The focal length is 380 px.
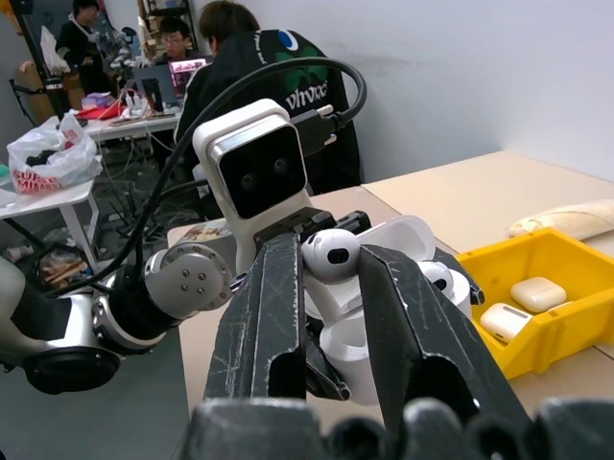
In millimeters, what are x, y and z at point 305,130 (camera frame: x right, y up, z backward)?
(2, 52, -199)

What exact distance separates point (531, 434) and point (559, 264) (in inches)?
17.90

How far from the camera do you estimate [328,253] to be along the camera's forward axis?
100 mm

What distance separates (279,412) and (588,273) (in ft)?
1.532

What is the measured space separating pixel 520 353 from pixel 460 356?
1.011ft

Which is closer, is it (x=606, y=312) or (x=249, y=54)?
(x=606, y=312)

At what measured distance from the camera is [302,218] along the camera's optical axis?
198 mm

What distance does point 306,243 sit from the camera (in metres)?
0.105

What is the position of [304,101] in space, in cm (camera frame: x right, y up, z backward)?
(0.9, 41.0, -120.5)

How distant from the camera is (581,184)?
2.211 ft

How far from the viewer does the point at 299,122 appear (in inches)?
7.70

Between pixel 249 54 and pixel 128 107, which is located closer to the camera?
pixel 249 54

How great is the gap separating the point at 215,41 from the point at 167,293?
4.146 ft

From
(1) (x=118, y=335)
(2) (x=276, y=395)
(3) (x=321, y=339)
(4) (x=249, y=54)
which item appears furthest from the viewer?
(4) (x=249, y=54)

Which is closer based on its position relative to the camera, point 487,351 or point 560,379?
point 487,351

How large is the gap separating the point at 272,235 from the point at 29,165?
128.5 centimetres

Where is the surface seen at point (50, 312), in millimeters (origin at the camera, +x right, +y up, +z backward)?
(-189, -63, -282)

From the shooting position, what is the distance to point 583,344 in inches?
13.69

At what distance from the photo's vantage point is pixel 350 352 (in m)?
0.147

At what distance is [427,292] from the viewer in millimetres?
72

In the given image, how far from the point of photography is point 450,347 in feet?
0.201

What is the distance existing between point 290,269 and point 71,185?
4.582ft

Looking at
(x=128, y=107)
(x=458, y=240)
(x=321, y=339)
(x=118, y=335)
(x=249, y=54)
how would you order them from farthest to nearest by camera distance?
(x=128, y=107) → (x=249, y=54) → (x=458, y=240) → (x=118, y=335) → (x=321, y=339)
